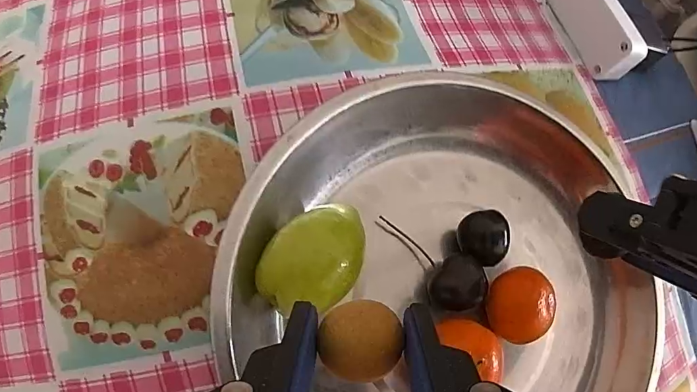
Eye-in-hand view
A time-of-flight sensor at the camera times light round trips. Which gives the longer round trip: the tangerine at column 462, row 334 or the round brown fruit at column 361, row 337?
A: the tangerine
B: the round brown fruit
A
Suppose the image is mirrored top-to-bottom; is the green fruit at column 312, row 260 then positioned higher in it than the round brown fruit at column 361, row 337?
A: yes
B: no
B
Counting the green fruit at column 312, row 260 and the tangerine at column 462, row 334, how many lie further right in the image than the tangerine at column 462, row 334: none or one?
A: one
B: none
B
